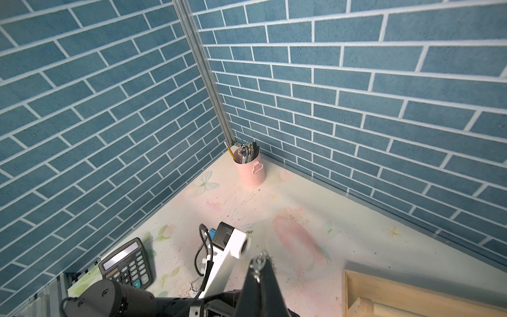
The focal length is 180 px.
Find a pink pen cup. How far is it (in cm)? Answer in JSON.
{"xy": [250, 171], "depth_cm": 58.8}
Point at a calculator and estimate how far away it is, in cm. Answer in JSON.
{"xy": [124, 266], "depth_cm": 51.5}
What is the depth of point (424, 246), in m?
0.424
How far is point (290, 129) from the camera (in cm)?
57.4
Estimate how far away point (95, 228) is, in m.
0.593
